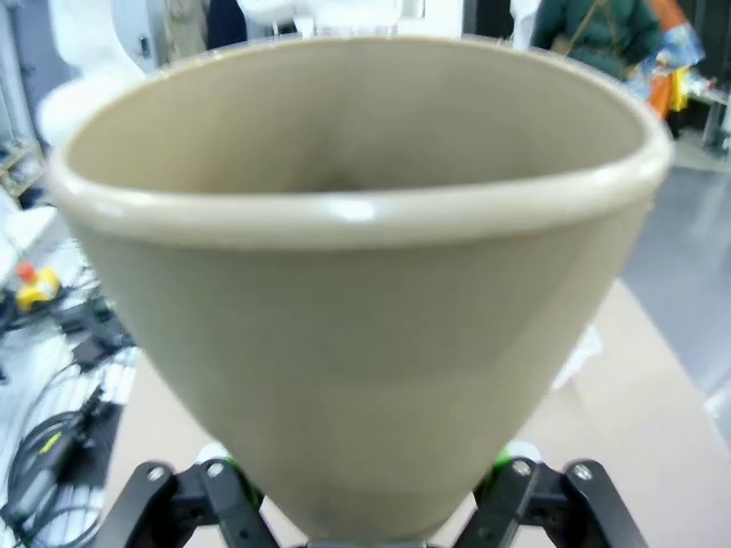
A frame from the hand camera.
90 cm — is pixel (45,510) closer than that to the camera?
yes
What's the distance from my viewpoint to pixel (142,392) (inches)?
about 15 in
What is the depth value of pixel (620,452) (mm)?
about 308 mm
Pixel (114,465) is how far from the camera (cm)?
about 31 cm
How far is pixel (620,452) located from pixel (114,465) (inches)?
about 18 in
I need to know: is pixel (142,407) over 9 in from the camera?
yes
